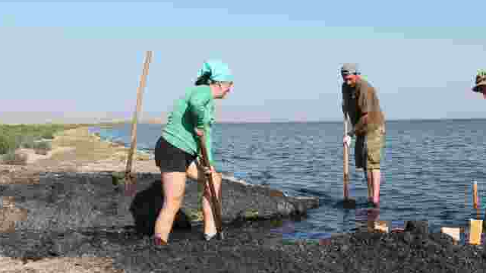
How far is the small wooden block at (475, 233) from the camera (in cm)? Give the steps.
Endpoints: (476, 219), (474, 245)
True size ≈ 32.6 cm
Apparent size = √((476 − 474)² + (245 − 219)²) = 26 px
Focal length ≈ 520 px
Distance = focal length × true size / apparent size = 520 × 32.6 / 26 = 652.0 cm
